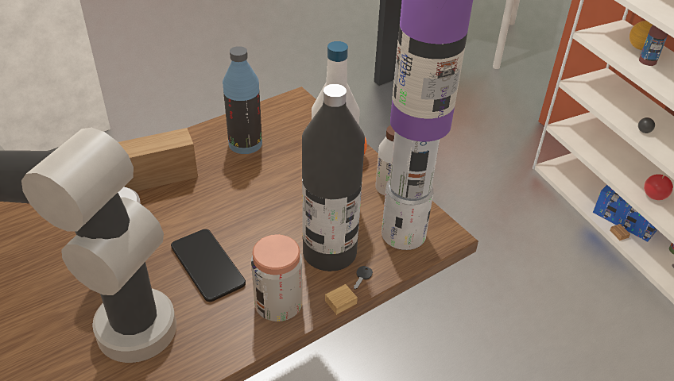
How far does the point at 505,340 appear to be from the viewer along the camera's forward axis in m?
1.79

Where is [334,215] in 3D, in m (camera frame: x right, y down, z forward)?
(-0.004, 0.036, 1.012)

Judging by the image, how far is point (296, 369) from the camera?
1714 millimetres

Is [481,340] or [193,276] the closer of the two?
[193,276]

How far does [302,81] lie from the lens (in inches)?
104.46

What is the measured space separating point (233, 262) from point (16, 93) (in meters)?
1.37

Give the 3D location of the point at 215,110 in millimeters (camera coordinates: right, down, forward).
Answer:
(-435, -287, 2498)

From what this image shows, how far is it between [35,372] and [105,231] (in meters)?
0.27

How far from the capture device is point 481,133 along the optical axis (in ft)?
8.01

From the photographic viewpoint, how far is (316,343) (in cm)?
177.3

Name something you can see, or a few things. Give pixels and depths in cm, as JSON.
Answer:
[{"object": "key", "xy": [362, 275], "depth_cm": 108.7}, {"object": "block", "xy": [160, 159], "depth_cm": 119.4}]

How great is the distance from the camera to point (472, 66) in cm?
276.7

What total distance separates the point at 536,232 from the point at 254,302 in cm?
128.6

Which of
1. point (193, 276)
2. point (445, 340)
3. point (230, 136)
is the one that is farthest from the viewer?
point (445, 340)

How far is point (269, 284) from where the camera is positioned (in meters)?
0.96

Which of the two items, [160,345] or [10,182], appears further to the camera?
[160,345]

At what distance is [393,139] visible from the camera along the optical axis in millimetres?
1156

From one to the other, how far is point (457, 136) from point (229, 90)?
1.36m
